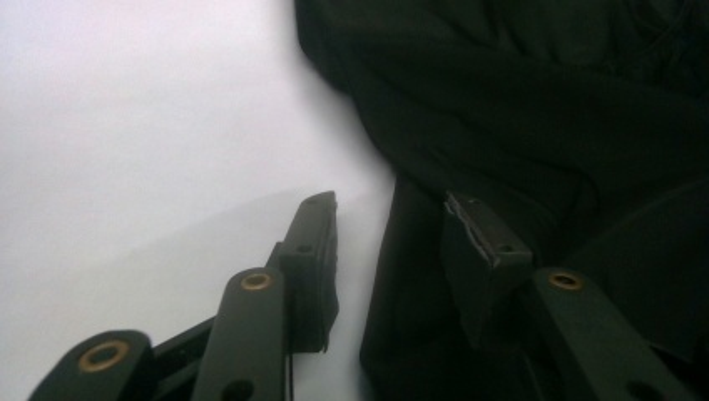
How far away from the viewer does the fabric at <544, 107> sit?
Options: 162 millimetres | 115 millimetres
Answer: 162 millimetres
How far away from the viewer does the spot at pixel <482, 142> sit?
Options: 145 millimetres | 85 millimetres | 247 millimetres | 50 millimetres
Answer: 145 millimetres
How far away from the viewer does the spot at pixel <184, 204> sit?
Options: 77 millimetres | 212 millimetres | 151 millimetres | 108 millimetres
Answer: 108 millimetres
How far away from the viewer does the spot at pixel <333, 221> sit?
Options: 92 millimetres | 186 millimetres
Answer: 92 millimetres
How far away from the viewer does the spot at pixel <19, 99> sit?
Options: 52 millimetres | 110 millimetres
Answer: 110 millimetres
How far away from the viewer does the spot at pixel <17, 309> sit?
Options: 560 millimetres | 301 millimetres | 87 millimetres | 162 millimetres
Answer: 87 millimetres
